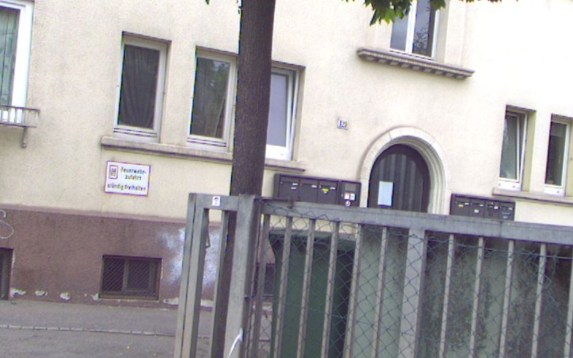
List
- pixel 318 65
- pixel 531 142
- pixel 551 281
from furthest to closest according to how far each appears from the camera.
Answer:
pixel 531 142 → pixel 318 65 → pixel 551 281

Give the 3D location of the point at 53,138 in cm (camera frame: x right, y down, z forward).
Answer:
(-247, -41, 769)

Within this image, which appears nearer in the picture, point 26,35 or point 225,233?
point 225,233

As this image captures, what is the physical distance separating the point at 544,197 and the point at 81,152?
21.6 ft

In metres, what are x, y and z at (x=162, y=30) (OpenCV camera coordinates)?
(-1.40, -1.61, 8.19)

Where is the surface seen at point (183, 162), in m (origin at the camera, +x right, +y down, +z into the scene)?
(-1.19, -0.17, 8.30)

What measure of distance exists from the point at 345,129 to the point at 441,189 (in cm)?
166

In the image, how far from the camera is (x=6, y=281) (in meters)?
7.61

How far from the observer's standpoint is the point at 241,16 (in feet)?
13.7

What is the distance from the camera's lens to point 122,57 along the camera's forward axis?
26.7ft

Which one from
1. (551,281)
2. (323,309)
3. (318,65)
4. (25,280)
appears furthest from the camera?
(318,65)

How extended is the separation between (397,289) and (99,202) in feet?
16.5

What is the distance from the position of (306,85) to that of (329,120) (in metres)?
0.52

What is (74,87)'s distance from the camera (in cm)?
780

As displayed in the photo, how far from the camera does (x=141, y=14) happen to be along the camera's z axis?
8.09 m

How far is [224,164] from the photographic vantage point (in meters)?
8.49

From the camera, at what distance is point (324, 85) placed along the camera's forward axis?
905 centimetres

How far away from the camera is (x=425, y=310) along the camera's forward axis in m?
3.47

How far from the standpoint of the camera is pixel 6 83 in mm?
7636

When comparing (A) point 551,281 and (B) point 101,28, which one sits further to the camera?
(B) point 101,28

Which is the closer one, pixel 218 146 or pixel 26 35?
pixel 26 35

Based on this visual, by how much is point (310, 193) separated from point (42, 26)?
3.53 metres

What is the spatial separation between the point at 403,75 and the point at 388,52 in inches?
15.5
